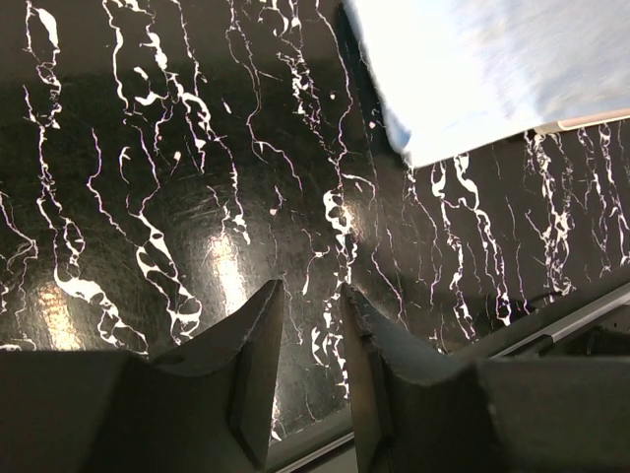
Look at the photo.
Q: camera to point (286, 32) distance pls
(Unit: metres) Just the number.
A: 0.346
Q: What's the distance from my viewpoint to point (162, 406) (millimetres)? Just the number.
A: 41
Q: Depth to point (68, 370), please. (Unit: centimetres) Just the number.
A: 3.3
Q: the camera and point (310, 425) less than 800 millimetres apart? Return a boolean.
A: true
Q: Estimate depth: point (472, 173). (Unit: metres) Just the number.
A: 0.436
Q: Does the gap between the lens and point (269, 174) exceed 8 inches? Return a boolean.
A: true
